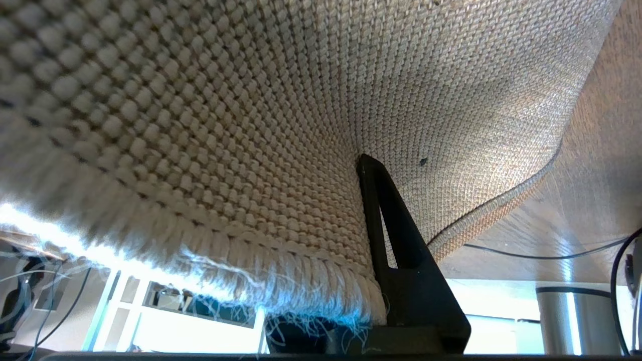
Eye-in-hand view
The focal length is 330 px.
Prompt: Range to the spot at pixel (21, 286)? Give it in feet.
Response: Around 4.4 feet.

